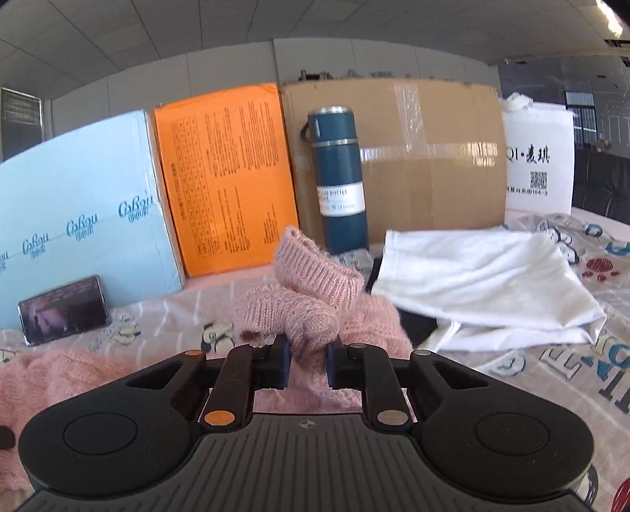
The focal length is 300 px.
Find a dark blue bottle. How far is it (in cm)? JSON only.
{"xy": [333, 141], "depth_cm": 36.4}
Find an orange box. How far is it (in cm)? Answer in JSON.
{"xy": [224, 153], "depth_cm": 42.1}
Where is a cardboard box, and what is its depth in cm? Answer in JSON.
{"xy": [432, 139], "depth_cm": 44.3}
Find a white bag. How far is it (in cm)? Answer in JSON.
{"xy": [539, 130], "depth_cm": 43.9}
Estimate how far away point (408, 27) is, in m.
2.986
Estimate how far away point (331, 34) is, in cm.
331.0
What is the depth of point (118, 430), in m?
0.046
